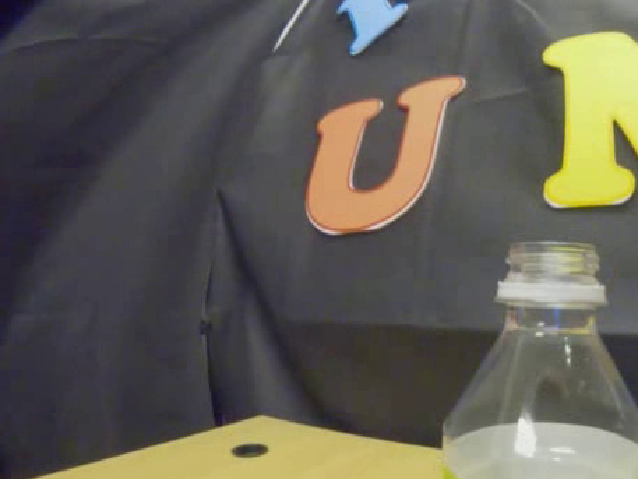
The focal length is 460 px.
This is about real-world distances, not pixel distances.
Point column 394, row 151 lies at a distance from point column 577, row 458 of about 74.6 centimetres.
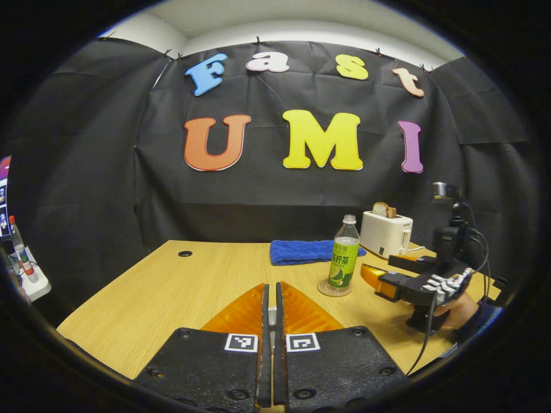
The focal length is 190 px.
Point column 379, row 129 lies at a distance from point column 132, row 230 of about 124.8 centimetres.
